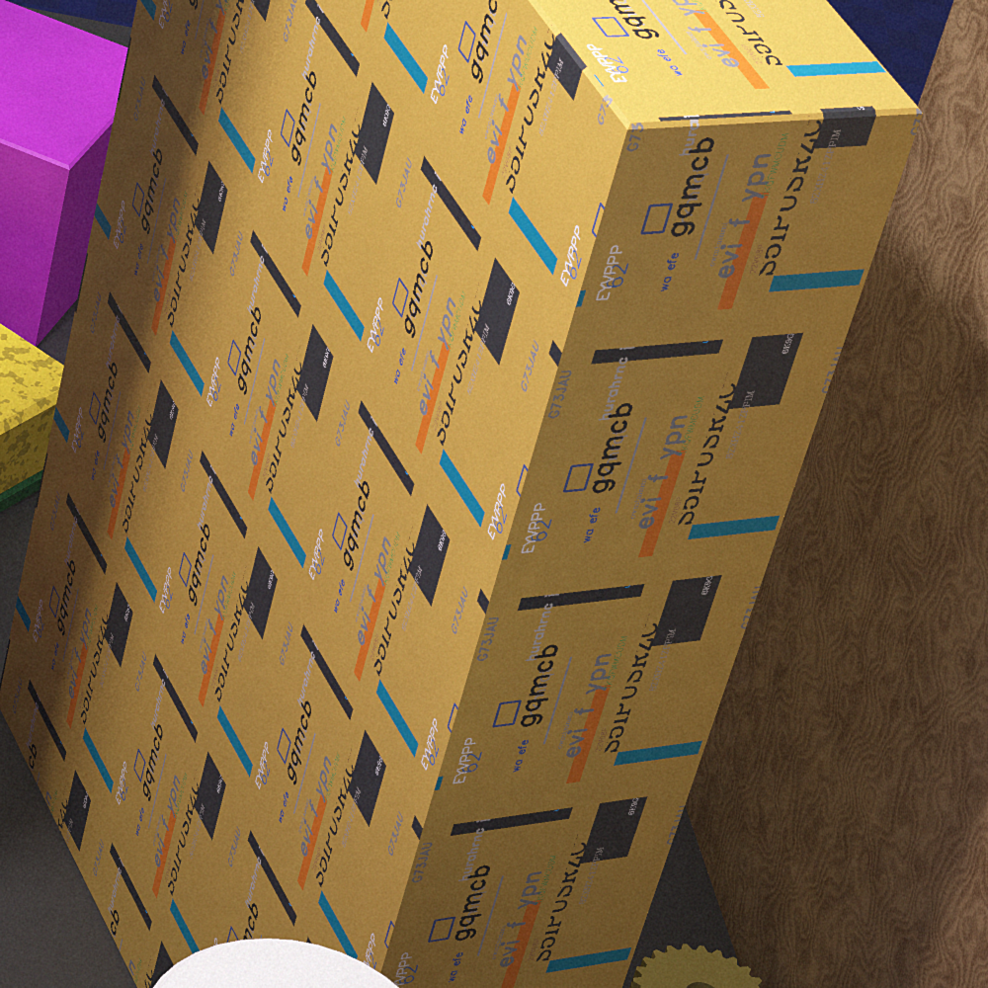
- the spot at column 432, row 485 depth (from camera): 30 in
- the spot at column 110, row 28 depth (from camera): 49 in
- the spot at column 738, row 684 depth (from camera): 38 in
- the spot at column 228, row 260 depth (from camera): 33 in
- the spot at column 725, row 464 depth (from camera): 29 in
- the spot at column 370, row 387 depth (from camera): 30 in
- the spot at column 834, row 450 depth estimate: 36 in
